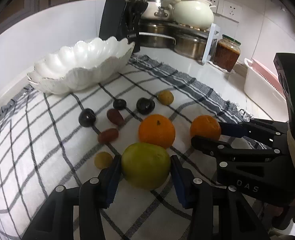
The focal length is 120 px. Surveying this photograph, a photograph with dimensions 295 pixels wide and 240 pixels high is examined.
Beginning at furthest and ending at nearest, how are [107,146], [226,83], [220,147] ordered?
[226,83], [107,146], [220,147]

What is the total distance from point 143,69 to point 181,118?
17.9 centimetres

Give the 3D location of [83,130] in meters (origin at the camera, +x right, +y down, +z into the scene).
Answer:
(-0.097, 0.015, 0.167)

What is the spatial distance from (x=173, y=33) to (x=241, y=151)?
48.1 cm

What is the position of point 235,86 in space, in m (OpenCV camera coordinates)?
(0.291, -0.114, 0.320)

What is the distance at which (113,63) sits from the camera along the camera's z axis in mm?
201

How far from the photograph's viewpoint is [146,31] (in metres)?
0.404

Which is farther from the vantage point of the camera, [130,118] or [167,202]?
[130,118]

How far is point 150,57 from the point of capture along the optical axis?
1.229ft

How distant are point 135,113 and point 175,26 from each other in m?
0.376

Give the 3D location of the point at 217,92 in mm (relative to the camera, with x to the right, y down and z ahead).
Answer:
(174, -69, 262)

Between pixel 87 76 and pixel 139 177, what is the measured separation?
0.181 m

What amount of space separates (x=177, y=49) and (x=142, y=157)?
477mm

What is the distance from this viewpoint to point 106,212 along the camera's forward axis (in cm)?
9.9

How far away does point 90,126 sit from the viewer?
0.567 ft

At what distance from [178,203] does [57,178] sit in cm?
15.4

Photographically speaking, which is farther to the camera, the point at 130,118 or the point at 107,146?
the point at 130,118

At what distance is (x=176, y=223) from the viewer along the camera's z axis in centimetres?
9.5

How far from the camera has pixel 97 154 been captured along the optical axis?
131 mm

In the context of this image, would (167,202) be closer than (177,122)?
Yes

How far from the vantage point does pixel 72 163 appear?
13.1cm

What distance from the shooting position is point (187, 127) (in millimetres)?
186

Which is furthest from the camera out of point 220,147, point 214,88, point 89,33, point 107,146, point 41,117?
point 89,33
